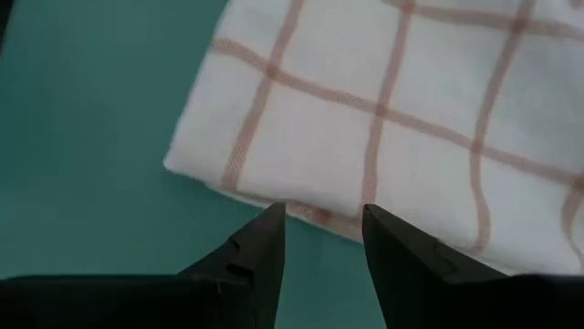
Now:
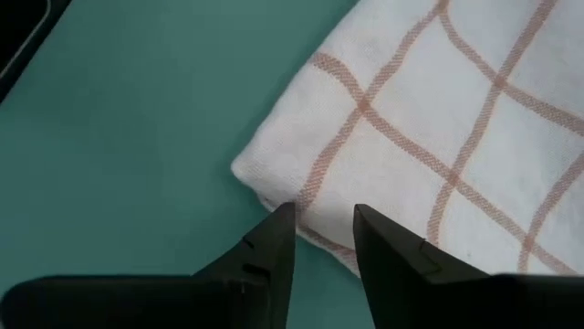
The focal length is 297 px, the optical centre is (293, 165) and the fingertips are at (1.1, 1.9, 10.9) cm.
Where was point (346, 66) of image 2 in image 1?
[241, 43]
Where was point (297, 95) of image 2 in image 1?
[206, 83]
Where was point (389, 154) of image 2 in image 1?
[311, 108]
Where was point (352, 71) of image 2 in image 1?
[249, 46]
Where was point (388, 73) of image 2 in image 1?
[287, 34]
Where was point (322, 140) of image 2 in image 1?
[239, 115]
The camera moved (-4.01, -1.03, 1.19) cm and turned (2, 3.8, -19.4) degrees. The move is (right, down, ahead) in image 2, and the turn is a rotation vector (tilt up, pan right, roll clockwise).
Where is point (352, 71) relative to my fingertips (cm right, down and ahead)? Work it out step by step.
In image 1: (249, 46)
Lens distortion: small
Corrected for the turn = (249, 46) rotated by (-2, -3.8, 19.4) degrees = (270, 46)
Parallax in x = 270 - 352 = -82 px
Pixels from centre = 270 - 293 = -23 px
Depth = (focal length * move right - pixels from centre * move ahead) / parallax = (297 * (-4.01) - (-23) * 1.19) / (-82) = (-1190.97 - (-27.37)) / (-82) = -1163.6 / (-82) = 14.2 cm
Right of the camera = (x - centre x) * depth / focal length = (352 - 293) * 14.2 / 297 = 2.8 cm
Down from the camera = (y - centre y) * depth / focal length = (71 - 165) * 14.2 / 297 = -4.5 cm
From the fingertips = (right, down, depth) - fingertips = (2.8, -4.5, 14.2) - (1.1, 1.9, 10.9) = (1.7, -6.4, 3.3) cm
Between the fingers? no
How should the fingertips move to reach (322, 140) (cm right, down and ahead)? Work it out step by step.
In image 1: (239, 115)
Lens distortion: small
Corrected for the turn = (239, 115) rotated by (-2, -3.8, 19.4) degrees = (237, 106)
Parallax in x = 237 - 322 = -85 px
Pixels from centre = 237 - 293 = -56 px
Depth = (focal length * move right - pixels from centre * move ahead) / parallax = (297 * (-4.01) - (-56) * 1.19) / (-85) = (-1190.97 - (-66.64)) / (-85) = -1124.33 / (-85) = 13.2 cm
Right of the camera = (x - centre x) * depth / focal length = (322 - 293) * 13.2 / 297 = 1.3 cm
Down from the camera = (y - centre y) * depth / focal length = (140 - 165) * 13.2 / 297 = -1.1 cm
From the fingertips = (right, down, depth) - fingertips = (1.3, -1.1, 13.2) - (1.1, 1.9, 10.9) = (0.2, -3.0, 2.3) cm
Between the fingers? no
